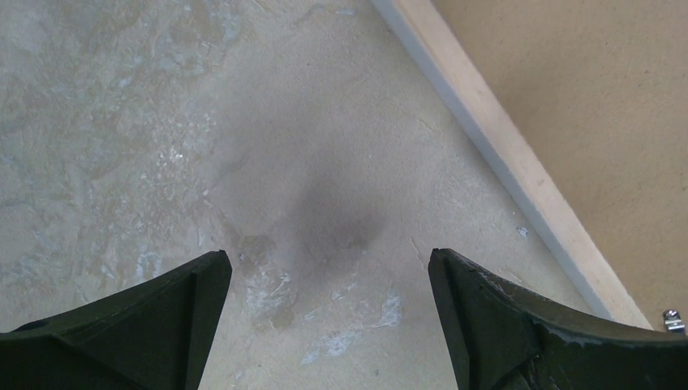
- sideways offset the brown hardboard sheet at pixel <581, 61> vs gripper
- right 12.8 cm
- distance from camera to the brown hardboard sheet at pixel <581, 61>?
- 17.9 cm
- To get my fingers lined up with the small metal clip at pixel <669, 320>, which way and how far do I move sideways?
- right 20.4 cm
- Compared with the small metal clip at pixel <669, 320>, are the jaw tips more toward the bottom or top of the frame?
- top
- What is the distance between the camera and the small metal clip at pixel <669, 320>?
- 21.2 cm
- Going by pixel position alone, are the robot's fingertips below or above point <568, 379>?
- above
